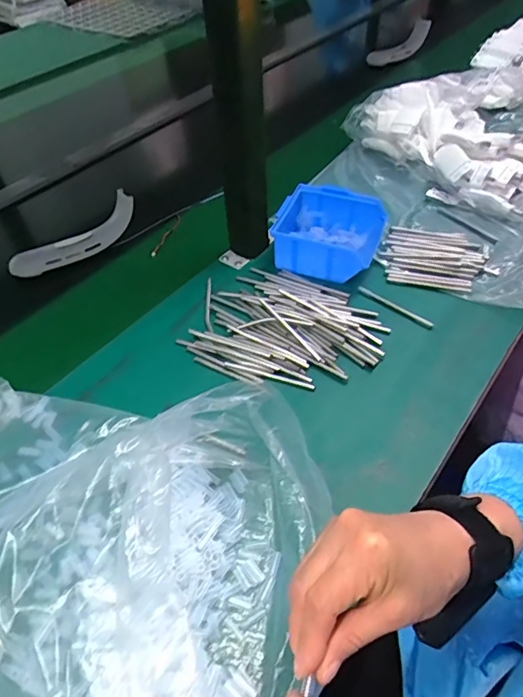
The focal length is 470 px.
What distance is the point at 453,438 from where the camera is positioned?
487 mm

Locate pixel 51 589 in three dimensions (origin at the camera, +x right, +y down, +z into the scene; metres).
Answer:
(-0.176, 0.203, 0.396)

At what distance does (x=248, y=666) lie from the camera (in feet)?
1.18

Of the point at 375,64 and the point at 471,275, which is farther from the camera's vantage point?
the point at 375,64

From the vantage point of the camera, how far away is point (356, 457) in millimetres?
484

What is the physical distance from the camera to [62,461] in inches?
18.23

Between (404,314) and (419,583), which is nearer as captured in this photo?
(419,583)

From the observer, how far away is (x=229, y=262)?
26.71 inches

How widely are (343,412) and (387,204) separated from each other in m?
0.41

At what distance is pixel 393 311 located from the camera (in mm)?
599

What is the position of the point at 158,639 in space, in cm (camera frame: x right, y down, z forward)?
(-7.7, 21.8, 35.2)

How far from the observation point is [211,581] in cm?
39.0

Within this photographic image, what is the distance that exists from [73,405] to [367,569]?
0.37 m

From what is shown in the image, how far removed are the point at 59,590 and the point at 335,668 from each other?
24.9 cm

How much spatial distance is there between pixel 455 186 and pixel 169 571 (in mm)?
677

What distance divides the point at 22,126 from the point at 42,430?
5.165 ft

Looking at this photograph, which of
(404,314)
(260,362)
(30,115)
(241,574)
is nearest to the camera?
(241,574)

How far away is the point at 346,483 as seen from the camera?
0.47 m

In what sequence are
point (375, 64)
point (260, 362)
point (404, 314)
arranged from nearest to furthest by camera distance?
point (260, 362) → point (404, 314) → point (375, 64)

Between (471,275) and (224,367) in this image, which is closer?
(224,367)

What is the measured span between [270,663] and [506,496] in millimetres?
216

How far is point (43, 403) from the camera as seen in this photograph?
0.51 meters

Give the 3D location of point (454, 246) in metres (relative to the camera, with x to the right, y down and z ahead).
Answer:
(0.275, -0.145, 0.669)
